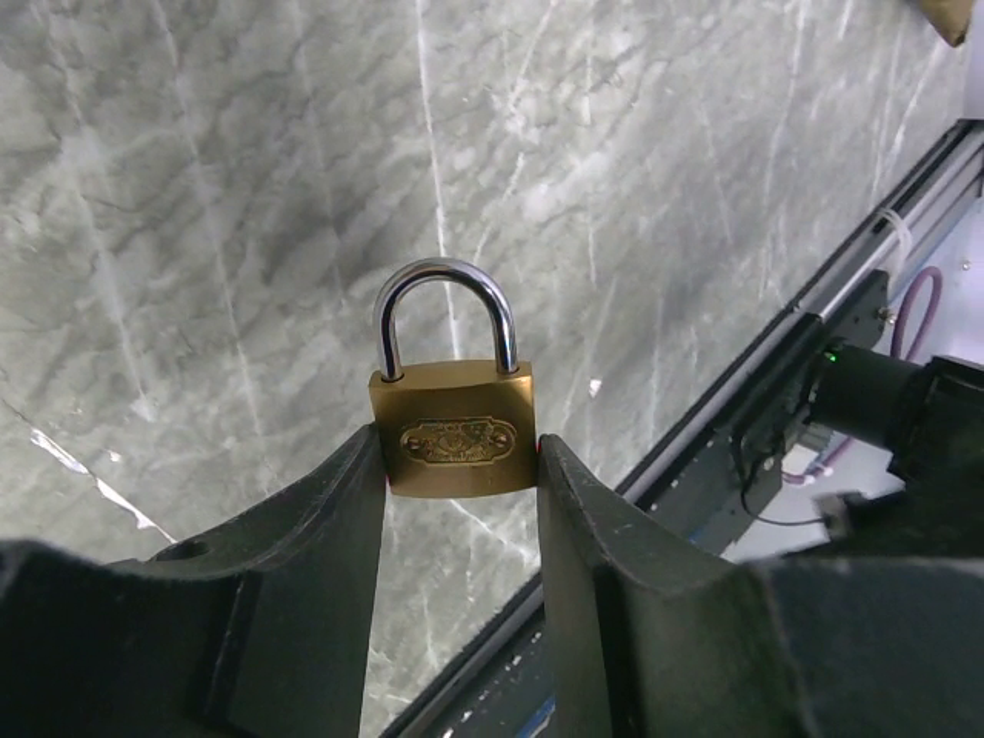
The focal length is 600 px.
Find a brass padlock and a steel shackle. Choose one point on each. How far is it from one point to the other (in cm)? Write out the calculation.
Brass padlock: at (455, 426), depth ≈ 13.5 cm
Steel shackle: at (428, 269), depth ≈ 12.5 cm
Difference across the image ≈ 3.4 cm
Depth difference = 13.5 - 12.5 = 1.0 cm
Straight-line distance = √(difference across the image² + depth difference²) = √(3.4² + 1.0²) = 3.5 cm
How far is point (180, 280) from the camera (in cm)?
16.7
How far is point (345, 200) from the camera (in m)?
0.189
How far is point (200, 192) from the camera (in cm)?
16.3
